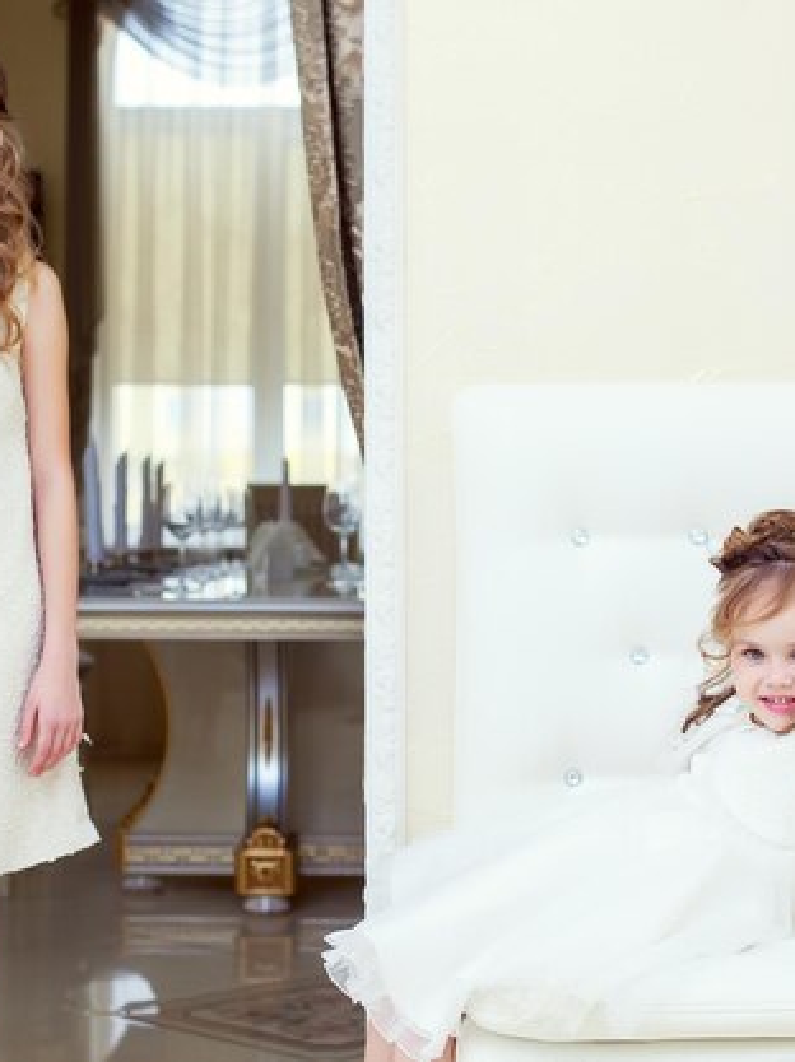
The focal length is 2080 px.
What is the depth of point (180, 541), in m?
5.93
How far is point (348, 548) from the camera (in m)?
5.63
